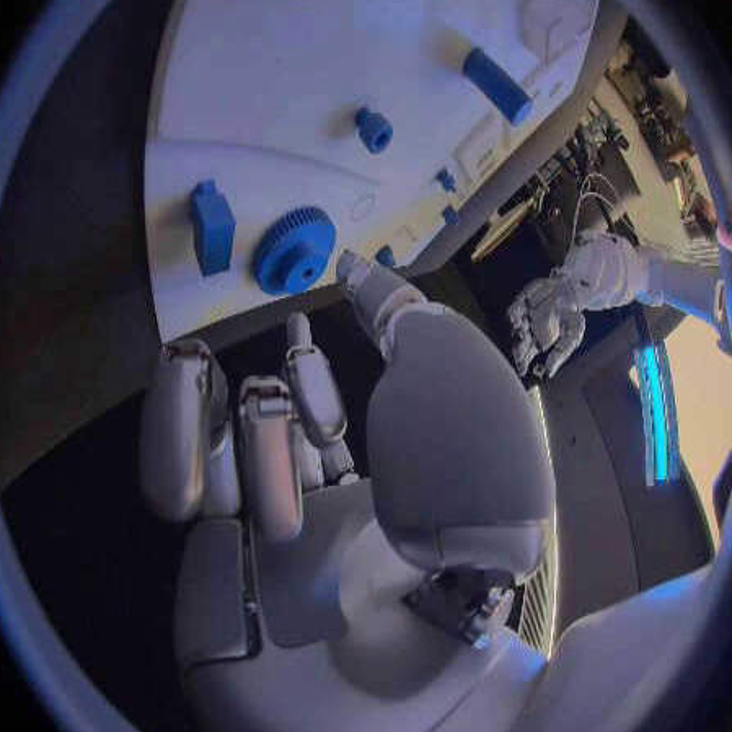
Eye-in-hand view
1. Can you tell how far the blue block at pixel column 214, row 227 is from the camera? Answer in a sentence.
Measured from the camera, the blue block at pixel column 214, row 227 is 0.058 m away.
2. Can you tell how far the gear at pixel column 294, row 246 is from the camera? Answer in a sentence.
Measured from the camera, the gear at pixel column 294, row 246 is 0.121 m away.
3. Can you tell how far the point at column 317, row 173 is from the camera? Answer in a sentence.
Measured from the camera, the point at column 317, row 173 is 0.099 m away.
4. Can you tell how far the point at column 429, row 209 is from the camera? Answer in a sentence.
Measured from the camera, the point at column 429, row 209 is 0.242 m away.
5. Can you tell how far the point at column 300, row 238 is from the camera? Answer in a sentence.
Measured from the camera, the point at column 300, row 238 is 0.120 m away.
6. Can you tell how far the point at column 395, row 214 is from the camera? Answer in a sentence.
Measured from the camera, the point at column 395, row 214 is 0.200 m away.
